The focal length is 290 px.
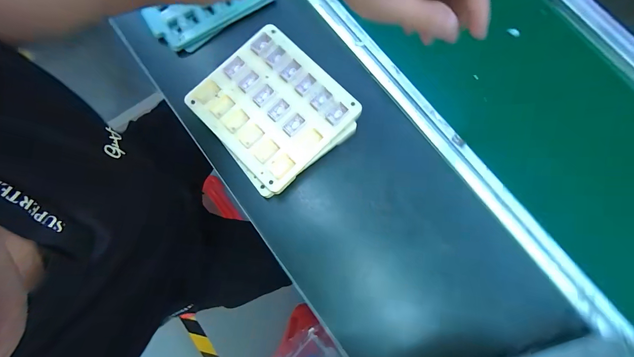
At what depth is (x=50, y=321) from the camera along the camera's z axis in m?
0.183

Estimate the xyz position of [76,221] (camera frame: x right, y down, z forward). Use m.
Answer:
(-0.181, 0.033, 0.215)

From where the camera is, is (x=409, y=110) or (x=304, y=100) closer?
(x=304, y=100)

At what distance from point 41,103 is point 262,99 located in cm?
24.8

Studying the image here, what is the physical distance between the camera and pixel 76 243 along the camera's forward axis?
21.2 centimetres

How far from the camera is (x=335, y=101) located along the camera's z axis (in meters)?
0.414

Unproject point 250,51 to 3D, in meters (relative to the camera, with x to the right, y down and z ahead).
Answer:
(-0.101, -0.191, 0.431)

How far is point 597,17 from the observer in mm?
500

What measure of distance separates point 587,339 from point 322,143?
0.440 meters

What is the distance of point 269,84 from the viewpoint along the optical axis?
419mm

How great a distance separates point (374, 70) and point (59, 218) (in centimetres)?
44.7

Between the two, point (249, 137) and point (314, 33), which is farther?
point (314, 33)

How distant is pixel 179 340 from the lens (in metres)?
1.057

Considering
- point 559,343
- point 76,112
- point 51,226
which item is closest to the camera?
point 51,226

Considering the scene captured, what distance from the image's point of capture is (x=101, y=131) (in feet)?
0.879

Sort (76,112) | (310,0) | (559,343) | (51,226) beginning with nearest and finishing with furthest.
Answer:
(51,226), (76,112), (559,343), (310,0)

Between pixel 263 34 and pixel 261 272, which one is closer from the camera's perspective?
pixel 263 34

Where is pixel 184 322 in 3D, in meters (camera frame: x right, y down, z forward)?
(-0.513, 0.556, 1.106)

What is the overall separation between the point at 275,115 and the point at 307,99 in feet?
0.172

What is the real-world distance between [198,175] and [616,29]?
789mm

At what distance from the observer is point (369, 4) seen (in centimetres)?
23.5

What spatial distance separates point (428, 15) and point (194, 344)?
1.270m

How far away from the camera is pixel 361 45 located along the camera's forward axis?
19.25 inches
